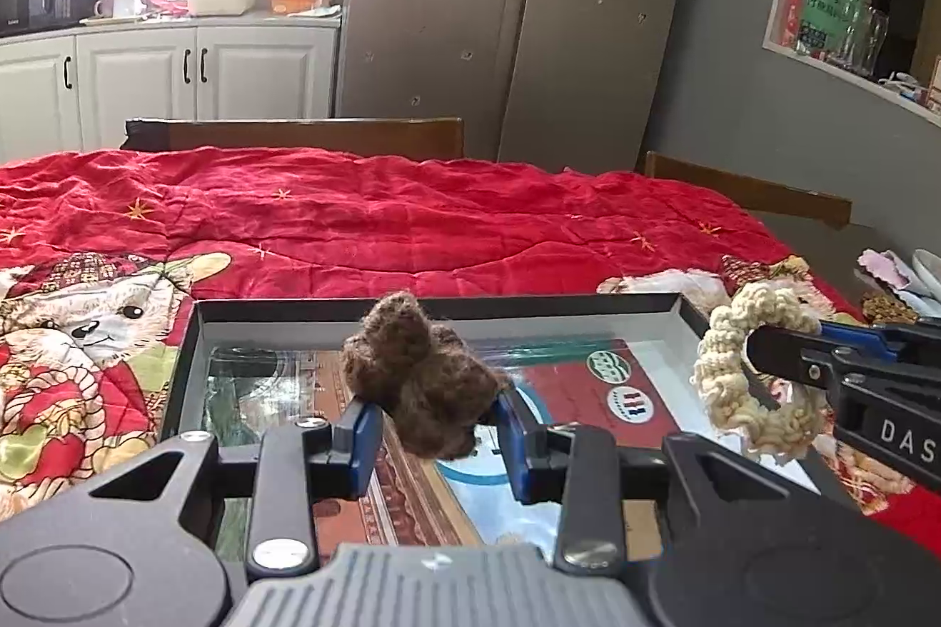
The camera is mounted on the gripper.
Suppose the fuzzy brown scrunchie near <410, 365> slid a tiny bit right within the picture. Would its on-screen distance from the cream scrunchie near <783, 432> grow?

No.

If the fuzzy brown scrunchie near <410, 365> were shoved straight away from the cream scrunchie near <783, 432>, which way would it slide in the camera's view, right or left?

Left.

